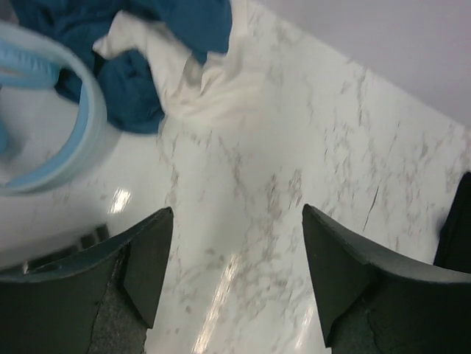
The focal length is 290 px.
The Euclidean distance from the gripper fingertips to the white cloth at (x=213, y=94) is thirty-one centimetres.
